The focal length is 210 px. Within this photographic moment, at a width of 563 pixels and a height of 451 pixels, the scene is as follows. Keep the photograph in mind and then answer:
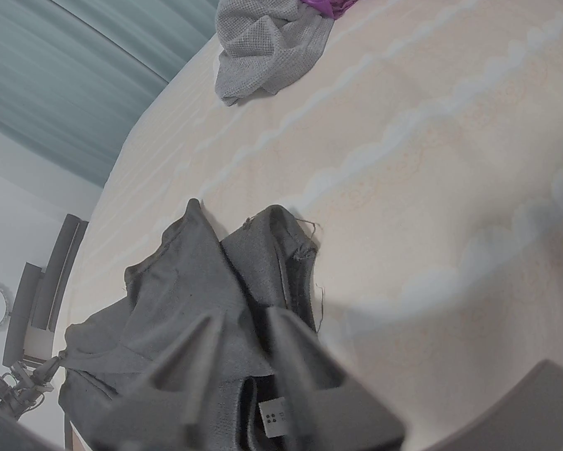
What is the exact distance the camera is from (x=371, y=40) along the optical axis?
0.491 feet

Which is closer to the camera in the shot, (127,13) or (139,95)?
(127,13)

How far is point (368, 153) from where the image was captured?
0.121 metres

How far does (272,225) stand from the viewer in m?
0.121

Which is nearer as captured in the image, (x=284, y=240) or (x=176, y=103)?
(x=284, y=240)

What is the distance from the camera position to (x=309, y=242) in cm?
12.1

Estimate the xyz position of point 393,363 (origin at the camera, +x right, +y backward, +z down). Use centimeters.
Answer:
(4.9, -8.1, 5.8)

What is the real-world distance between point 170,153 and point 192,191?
0.573 ft

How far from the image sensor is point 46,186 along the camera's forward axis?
4.691 feet

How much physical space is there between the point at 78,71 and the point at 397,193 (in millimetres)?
2015

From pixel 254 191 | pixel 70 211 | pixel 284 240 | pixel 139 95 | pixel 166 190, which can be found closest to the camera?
pixel 284 240

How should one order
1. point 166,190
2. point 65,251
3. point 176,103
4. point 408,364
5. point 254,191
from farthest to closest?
1. point 65,251
2. point 176,103
3. point 166,190
4. point 254,191
5. point 408,364

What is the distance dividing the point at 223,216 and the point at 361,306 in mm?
125

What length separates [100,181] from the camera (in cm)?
193.6

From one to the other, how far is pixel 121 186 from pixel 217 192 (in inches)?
21.25

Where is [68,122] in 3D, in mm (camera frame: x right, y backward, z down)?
(-1881, -1196, -890)

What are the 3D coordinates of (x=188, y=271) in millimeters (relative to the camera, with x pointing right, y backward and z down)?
(-68, -150, 36)

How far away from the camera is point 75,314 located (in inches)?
15.73

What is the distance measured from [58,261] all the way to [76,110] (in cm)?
145.2

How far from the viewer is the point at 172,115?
469 mm

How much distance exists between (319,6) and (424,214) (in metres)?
0.261

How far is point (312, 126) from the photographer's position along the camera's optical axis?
15.5 centimetres

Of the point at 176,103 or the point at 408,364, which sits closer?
the point at 408,364
